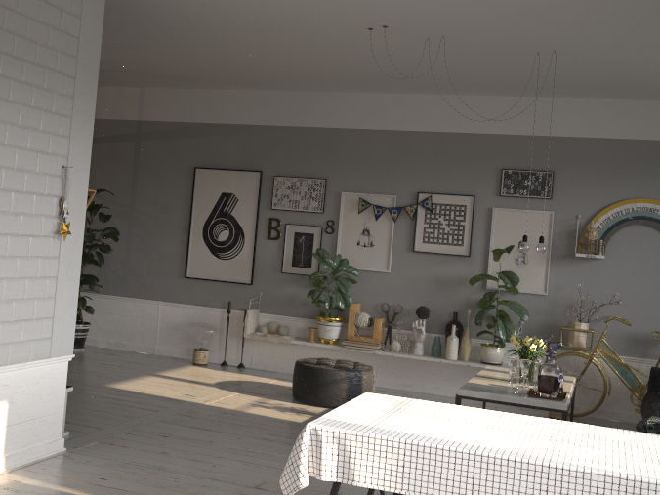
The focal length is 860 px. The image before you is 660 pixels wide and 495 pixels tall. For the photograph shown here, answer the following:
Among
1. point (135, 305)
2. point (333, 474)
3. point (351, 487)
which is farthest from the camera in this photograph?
point (135, 305)

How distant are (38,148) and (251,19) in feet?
6.88

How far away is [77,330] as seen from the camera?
30.6 ft

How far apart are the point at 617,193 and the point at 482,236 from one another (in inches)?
51.7

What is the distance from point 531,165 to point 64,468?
5337 millimetres

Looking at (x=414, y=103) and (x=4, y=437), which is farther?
(x=414, y=103)

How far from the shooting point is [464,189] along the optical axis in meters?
8.64

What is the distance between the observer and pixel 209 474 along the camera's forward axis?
5.12 m

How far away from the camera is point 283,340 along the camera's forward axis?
29.1ft

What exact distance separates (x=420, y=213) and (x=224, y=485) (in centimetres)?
444

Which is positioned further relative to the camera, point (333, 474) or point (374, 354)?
point (374, 354)

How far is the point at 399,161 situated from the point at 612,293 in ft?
7.93

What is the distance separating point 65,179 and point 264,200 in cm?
435

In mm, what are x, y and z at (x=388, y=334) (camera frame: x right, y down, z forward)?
(586, 878, 8820)

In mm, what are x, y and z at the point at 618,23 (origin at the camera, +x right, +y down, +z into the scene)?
(1874, -1455, 5638)

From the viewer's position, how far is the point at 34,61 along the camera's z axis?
15.5ft

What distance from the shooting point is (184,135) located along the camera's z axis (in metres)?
9.62

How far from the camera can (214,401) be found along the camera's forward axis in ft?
23.9

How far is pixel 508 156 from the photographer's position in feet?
27.9

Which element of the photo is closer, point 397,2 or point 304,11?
point 397,2

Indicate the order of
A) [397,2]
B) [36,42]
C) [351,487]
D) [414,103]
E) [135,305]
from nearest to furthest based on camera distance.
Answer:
[36,42], [351,487], [397,2], [414,103], [135,305]

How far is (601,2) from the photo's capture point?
5200 mm

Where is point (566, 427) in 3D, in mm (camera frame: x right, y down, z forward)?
(930, 706, 3462)
